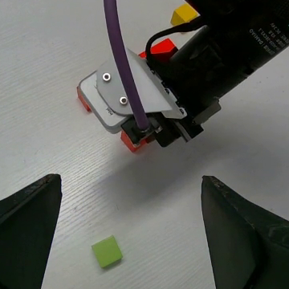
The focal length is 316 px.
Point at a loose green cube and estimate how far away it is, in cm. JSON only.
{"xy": [105, 253], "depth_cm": 33.3}
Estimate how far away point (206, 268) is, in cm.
35.5
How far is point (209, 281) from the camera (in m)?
0.351
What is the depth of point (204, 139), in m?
0.406
